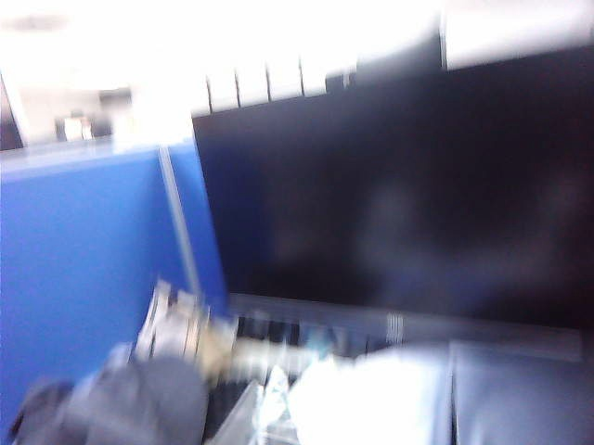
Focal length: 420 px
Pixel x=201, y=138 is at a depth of 0.660 m.
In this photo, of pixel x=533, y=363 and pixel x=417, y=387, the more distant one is pixel x=417, y=387.
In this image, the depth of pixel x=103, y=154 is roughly 0.796 m.
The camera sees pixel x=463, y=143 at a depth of 0.477 m.
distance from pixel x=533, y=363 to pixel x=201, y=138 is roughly 0.530 m
